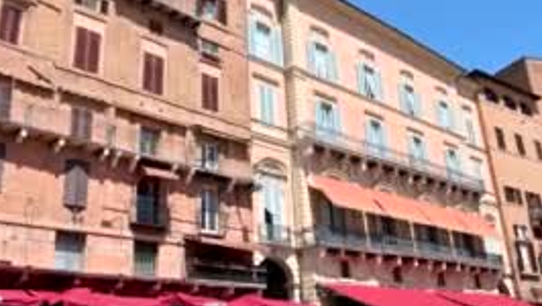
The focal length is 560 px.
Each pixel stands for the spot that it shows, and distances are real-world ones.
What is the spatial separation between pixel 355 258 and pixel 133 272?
1025 cm

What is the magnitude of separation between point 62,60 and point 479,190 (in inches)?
956

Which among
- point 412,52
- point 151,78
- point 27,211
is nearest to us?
point 27,211

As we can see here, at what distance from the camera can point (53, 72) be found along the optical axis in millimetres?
18978

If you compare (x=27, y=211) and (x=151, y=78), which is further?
(x=151, y=78)

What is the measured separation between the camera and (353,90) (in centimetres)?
2914

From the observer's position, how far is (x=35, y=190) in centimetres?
1743

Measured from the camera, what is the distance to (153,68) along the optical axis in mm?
21882

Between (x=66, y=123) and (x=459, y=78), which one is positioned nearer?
(x=66, y=123)

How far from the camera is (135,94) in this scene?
20869 mm

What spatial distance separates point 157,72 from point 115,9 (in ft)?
9.40

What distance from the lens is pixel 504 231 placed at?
110 feet

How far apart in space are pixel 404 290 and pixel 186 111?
1237 centimetres

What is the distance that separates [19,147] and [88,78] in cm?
362

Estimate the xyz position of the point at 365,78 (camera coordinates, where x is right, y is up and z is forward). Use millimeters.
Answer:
(5195, 4061, 30425)

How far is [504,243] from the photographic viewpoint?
1307 inches

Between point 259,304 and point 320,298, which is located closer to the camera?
point 259,304

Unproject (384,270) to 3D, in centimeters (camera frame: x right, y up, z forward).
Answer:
(522, -540, 2568)

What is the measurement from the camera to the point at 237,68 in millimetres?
24857

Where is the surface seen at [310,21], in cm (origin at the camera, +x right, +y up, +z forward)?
(207, 678, 2876)

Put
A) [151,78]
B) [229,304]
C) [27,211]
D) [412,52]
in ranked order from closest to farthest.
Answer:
[229,304], [27,211], [151,78], [412,52]

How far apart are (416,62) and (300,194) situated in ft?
47.7

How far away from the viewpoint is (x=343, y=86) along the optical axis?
2870cm
